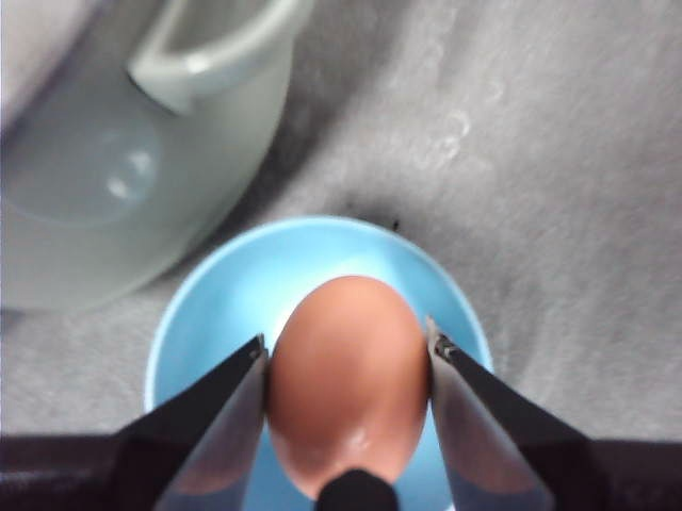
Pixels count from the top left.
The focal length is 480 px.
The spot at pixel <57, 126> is 127 mm above the work surface.
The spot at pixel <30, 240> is 105 mm above the work surface.
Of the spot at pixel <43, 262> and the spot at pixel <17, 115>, the spot at pixel <43, 262> is lower.
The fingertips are 89 mm off the work surface.
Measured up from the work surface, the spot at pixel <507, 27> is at 0 mm.
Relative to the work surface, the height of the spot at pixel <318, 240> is 48 mm.
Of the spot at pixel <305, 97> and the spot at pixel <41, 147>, the spot at pixel <305, 97> is lower.
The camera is 224 mm above the work surface.
